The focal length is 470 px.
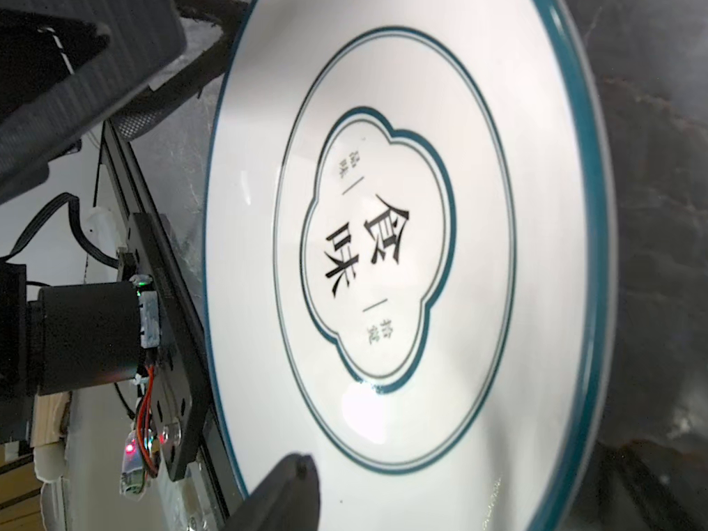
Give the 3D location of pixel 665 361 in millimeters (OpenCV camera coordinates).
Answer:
(61, 18, 83)

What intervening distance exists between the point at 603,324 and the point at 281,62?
0.512 ft

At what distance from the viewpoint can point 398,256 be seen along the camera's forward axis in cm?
14.0

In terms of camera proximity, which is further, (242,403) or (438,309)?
(242,403)

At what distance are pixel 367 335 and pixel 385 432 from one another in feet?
0.090

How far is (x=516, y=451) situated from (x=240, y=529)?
53 millimetres

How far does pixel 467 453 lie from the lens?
11.6 cm

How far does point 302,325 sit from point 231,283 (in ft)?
0.171

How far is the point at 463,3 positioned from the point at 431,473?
0.362ft

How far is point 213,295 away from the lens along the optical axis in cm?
23.6

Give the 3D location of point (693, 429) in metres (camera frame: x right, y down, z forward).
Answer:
(0.064, 0.029, 0.080)

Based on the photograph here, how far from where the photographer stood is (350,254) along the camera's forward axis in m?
0.164

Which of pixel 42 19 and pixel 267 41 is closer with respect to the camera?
pixel 42 19

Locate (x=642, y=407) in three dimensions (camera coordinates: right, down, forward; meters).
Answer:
(0.059, 0.027, 0.088)

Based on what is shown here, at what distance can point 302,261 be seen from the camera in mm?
188

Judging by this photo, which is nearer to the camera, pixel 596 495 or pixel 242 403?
pixel 596 495

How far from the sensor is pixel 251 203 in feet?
0.689

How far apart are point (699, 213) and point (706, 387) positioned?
3.0 centimetres

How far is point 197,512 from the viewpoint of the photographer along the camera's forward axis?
0.995 ft

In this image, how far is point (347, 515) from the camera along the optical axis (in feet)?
0.511

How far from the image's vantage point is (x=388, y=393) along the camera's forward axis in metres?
0.145

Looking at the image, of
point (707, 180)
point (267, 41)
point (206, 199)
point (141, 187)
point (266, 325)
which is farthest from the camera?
point (141, 187)

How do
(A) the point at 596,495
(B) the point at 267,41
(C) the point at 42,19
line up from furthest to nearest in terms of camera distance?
1. (B) the point at 267,41
2. (C) the point at 42,19
3. (A) the point at 596,495
